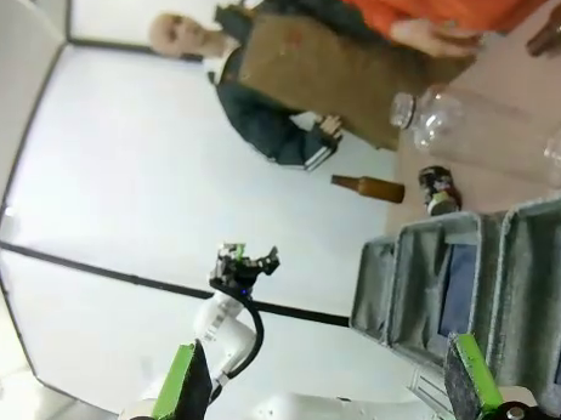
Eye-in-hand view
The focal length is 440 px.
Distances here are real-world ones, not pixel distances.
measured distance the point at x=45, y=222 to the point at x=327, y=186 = 1.0 meters
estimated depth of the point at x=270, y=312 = 1.4 meters
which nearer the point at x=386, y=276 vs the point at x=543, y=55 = the point at x=543, y=55
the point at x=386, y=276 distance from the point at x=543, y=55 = 0.7 meters
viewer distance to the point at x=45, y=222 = 1.5 meters
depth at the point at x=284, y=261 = 1.5 meters
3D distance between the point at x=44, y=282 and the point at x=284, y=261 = 0.9 meters
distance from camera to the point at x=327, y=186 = 1.5 meters
